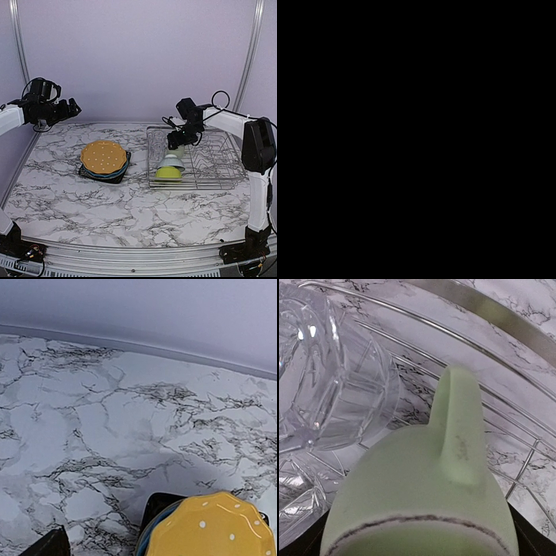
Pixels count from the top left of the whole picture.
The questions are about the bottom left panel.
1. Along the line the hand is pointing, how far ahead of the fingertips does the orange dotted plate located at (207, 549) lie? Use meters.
That'd be 0.125 m.
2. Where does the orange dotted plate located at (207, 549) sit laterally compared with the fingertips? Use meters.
It's 0.034 m right.
